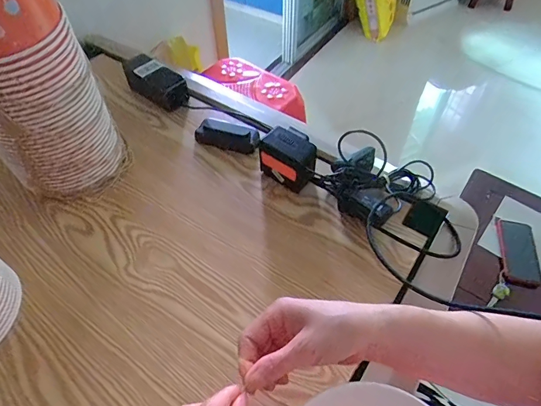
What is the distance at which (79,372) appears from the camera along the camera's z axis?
444 millimetres

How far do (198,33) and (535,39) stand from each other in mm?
2051

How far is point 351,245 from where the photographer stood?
54.1 cm

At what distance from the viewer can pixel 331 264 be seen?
1.719 feet

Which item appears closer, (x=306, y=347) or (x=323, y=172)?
(x=306, y=347)

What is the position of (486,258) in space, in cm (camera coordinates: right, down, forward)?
(49.5, 12.8, 89.2)

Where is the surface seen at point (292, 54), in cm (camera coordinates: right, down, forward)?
(12.7, -87.6, 229.2)

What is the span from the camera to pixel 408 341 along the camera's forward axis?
1.114 feet

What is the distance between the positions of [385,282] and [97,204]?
0.432m

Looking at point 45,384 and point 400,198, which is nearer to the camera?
point 45,384

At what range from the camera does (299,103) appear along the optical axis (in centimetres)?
106.1

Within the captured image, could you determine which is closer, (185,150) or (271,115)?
(185,150)

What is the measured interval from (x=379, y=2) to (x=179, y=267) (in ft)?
7.893

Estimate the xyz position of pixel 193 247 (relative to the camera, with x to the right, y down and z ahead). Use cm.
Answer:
(-10.7, 6.3, 54.4)

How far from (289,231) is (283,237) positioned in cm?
1.4

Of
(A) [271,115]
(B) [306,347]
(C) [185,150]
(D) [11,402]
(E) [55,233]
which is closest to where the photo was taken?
(B) [306,347]

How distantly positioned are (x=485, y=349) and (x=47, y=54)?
56.9cm

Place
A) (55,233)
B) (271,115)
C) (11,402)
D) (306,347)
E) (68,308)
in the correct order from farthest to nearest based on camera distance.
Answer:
(271,115), (55,233), (68,308), (11,402), (306,347)

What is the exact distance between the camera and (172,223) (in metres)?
0.571

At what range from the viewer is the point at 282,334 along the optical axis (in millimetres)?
323

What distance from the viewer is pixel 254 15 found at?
2.660 meters

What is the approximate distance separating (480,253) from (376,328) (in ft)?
2.332

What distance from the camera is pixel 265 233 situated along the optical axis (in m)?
0.560
